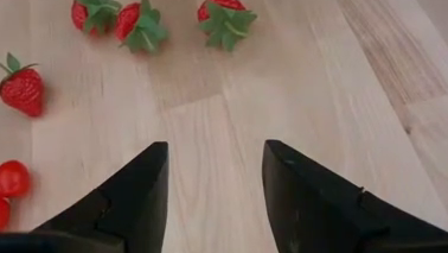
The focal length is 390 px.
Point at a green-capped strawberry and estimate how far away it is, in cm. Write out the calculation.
Location: (224, 16)
Opposite edges: (202, 5), (241, 38)
Size in the image = √((241 − 202)² + (38 − 5)²) = 51 px
Actual size ≈ 3.4 cm
Distance = focal length × actual size ÷ size in the image = 390 × 3.4 ÷ 51 = 26.0 cm
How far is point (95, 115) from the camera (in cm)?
27.3
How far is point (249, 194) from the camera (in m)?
0.225
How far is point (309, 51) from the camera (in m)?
0.256
